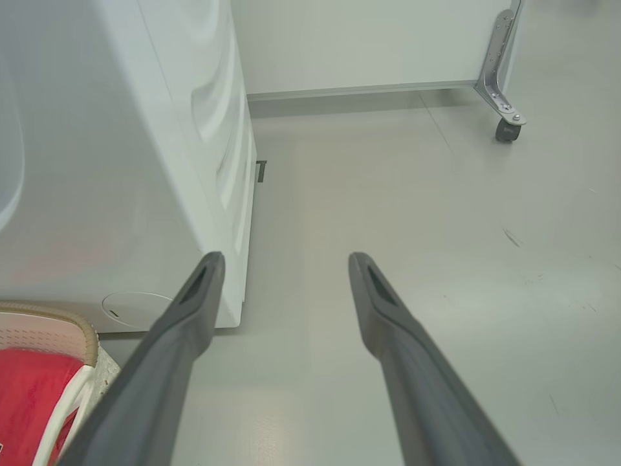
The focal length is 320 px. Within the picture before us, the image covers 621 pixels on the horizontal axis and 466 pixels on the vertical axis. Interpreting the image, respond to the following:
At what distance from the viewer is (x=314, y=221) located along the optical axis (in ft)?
1.875

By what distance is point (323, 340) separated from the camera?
424 mm

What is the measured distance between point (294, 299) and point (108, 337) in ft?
0.865

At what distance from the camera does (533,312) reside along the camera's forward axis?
1.489 ft

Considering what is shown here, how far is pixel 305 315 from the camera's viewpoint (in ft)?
1.467

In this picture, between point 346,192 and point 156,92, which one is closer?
point 156,92

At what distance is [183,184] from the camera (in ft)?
0.764

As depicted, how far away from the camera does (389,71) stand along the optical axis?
74.6 cm

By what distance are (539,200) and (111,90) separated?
67.7cm

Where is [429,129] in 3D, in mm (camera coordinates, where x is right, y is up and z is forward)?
(272, 237, 765)

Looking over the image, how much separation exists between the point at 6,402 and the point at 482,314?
562 millimetres

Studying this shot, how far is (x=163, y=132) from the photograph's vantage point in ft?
0.658

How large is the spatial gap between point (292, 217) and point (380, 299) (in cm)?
49.8

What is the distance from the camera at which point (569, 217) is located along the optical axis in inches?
22.58

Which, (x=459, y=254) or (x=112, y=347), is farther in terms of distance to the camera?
(x=459, y=254)

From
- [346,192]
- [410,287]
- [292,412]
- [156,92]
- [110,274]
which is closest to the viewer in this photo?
[156,92]

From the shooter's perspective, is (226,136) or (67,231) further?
(226,136)

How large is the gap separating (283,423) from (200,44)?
1.340ft

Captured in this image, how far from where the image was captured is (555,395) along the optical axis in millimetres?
383

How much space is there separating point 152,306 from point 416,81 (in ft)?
2.441

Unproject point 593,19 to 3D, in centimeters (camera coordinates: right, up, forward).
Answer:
(110.0, 82.8, 128.6)

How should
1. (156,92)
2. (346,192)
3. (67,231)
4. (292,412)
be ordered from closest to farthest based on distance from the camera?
1. (156,92)
2. (67,231)
3. (292,412)
4. (346,192)

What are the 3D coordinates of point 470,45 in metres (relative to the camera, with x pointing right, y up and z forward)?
(0.341, 0.401, 0.710)
